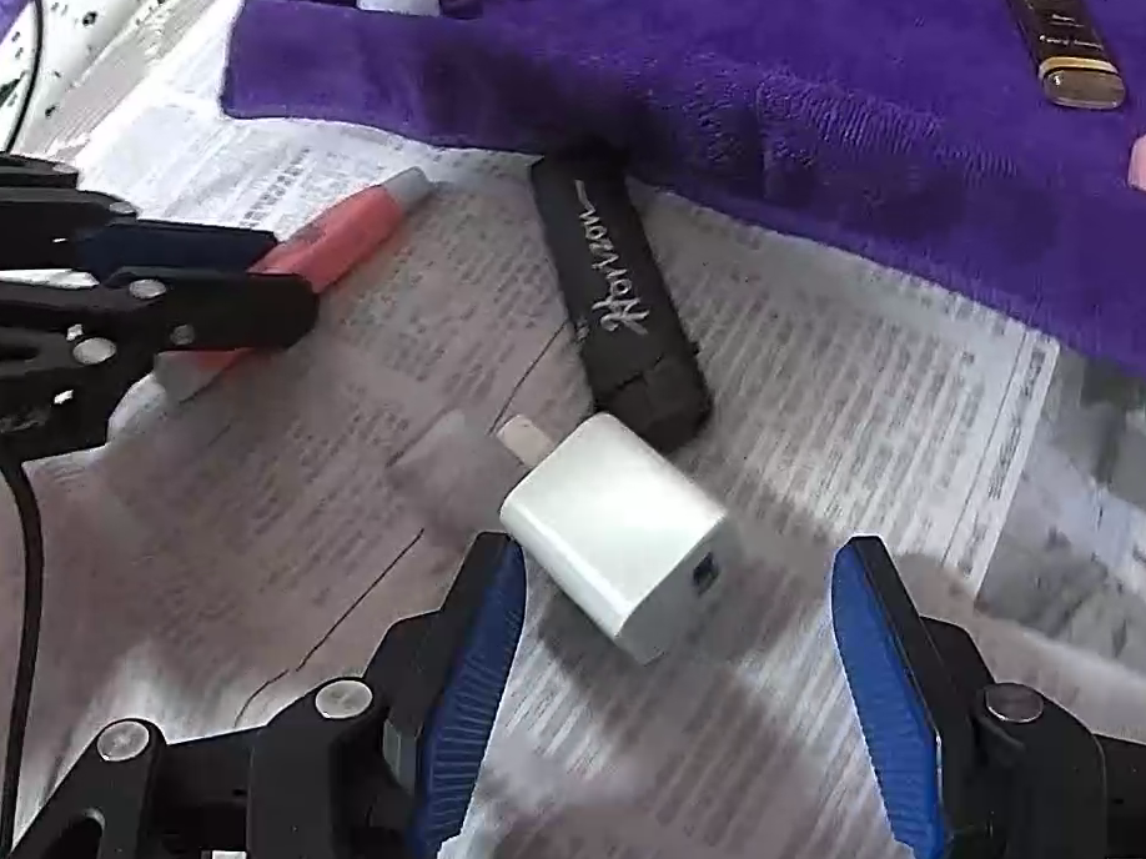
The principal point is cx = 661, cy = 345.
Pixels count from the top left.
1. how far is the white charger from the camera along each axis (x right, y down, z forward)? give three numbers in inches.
(-0.2, 1.1, 4.3)
